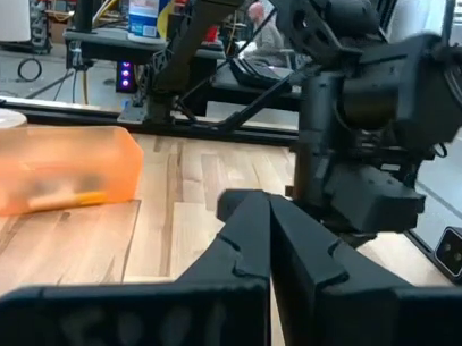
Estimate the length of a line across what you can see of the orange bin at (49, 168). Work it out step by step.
Real span ≈ 9.8 cm
Edges: (57, 127), (62, 207)
Span in pixels = √((62 − 57)² + (207 − 127)²) = 80 px
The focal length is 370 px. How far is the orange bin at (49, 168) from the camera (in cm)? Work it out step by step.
Distance from the camera = focal length × real span ÷ span in pixels = 370 × 9.8 ÷ 80 = 45.3 cm
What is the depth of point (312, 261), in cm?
6.7
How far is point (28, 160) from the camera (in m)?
0.411
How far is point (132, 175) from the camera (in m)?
0.464
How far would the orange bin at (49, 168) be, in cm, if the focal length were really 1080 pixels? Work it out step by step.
Distance from the camera = focal length × real span ÷ span in pixels = 1080 × 9.8 ÷ 80 = 132.3 cm
